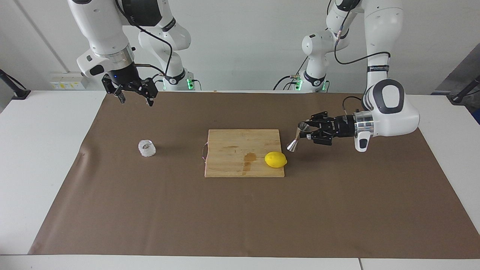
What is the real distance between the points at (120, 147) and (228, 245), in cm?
63.6
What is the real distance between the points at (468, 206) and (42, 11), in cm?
248.0
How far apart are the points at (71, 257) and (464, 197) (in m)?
1.48
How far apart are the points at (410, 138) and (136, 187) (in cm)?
124.5
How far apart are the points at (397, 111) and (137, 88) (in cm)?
77.7
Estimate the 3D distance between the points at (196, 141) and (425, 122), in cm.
113.2
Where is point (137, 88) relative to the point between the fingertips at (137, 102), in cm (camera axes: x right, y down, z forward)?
3.2, -3.2, -7.5
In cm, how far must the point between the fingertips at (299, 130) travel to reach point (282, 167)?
21.1
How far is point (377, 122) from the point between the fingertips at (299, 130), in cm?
23.9
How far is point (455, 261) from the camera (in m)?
0.79
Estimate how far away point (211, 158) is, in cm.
98.6
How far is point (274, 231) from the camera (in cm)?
83.1
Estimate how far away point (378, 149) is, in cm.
104.8
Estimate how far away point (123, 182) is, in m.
0.94
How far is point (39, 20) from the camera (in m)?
1.53
